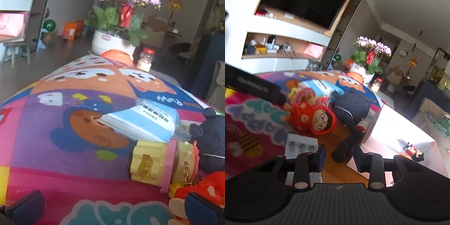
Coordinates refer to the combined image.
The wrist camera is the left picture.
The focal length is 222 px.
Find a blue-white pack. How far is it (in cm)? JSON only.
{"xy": [142, 121], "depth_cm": 26.6}
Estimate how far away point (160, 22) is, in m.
3.485
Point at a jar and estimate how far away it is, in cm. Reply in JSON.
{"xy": [146, 60], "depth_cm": 123.3}
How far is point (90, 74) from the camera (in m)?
0.438
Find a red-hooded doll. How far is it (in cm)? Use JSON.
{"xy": [216, 190], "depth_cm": 18.1}
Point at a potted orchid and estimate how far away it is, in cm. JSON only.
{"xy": [112, 42], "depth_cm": 112.3}
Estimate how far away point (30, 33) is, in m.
2.382
